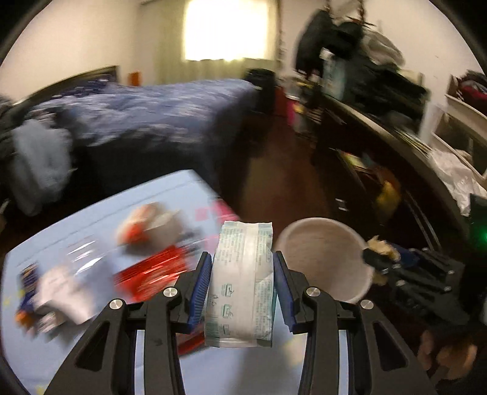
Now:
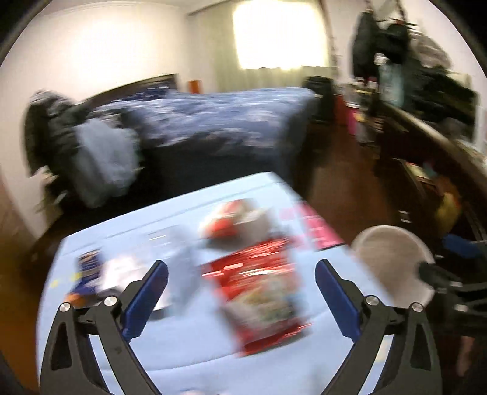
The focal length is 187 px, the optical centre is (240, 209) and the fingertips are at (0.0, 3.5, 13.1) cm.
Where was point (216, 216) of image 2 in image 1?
[130, 222]
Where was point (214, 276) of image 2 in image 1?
[125, 286]
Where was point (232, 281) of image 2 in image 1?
[140, 291]
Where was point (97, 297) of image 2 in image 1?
[36, 314]
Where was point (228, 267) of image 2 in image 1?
[136, 276]
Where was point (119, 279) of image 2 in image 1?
[52, 293]
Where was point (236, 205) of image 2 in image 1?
[148, 209]
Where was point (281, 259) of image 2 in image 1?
[186, 264]
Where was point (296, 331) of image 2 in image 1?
[202, 340]
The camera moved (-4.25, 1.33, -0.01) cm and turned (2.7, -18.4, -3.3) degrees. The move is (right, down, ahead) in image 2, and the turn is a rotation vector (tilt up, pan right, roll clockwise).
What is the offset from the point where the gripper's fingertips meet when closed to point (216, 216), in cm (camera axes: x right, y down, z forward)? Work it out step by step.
In image 1: (130, 222)
Lens distortion: too large to triangulate
Depth ≈ 28.8 cm
Right of the camera = (x - centre x) * depth / focal length = (216 - 240) * 28.8 / 187 = -3.7 cm
Down from the camera = (y - centre y) * depth / focal length = (216 - 209) * 28.8 / 187 = 1.1 cm
From the fingertips = (right, down, depth) - fingertips = (-3.7, 1.1, 28.8) - (0.0, 3.5, 13.1) = (-3.7, -2.4, 15.7) cm
Between the fingers? no
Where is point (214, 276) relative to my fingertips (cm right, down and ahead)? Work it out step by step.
In image 1: (125, 286)
Lens distortion: too large to triangulate
Depth ≈ 17.9 cm
Right of the camera ≈ -2.7 cm
Down from the camera ≈ 6.8 cm
From the fingertips = (right, down, depth) - fingertips = (-2.7, 6.8, 17.9) - (0.0, 3.5, 13.1) = (-2.7, 3.3, 4.8) cm
Between the fingers? no
